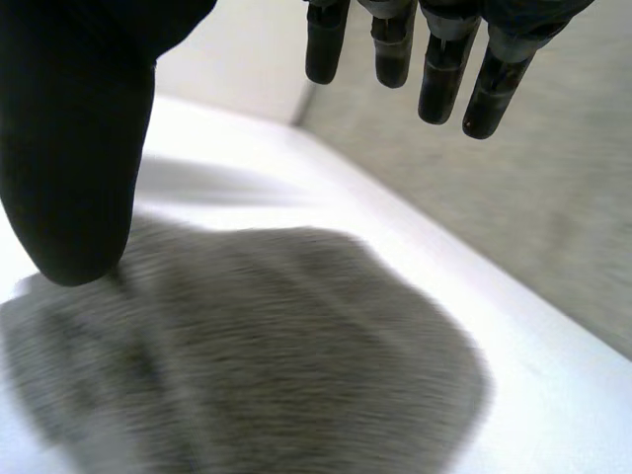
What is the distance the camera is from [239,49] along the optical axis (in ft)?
2.418

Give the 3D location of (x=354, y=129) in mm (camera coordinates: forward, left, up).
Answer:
(832, -89, 222)

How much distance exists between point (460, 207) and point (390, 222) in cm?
15.5

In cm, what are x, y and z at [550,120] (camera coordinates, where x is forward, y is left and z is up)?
(58.5, -36.1, 17.1)

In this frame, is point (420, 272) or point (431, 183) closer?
point (420, 272)

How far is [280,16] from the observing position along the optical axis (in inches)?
29.61

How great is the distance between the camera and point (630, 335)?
0.528 meters

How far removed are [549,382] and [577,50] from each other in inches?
18.59

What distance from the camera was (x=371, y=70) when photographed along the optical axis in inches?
31.33

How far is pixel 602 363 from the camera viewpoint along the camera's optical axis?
0.479 meters

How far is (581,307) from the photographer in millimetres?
565

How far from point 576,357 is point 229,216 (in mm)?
442

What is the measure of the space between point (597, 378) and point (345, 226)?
34.3 cm

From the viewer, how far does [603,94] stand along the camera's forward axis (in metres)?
0.540

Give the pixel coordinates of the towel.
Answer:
(277, 355)

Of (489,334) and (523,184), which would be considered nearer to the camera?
(489,334)

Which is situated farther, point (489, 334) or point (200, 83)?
point (200, 83)

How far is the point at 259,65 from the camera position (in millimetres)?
783
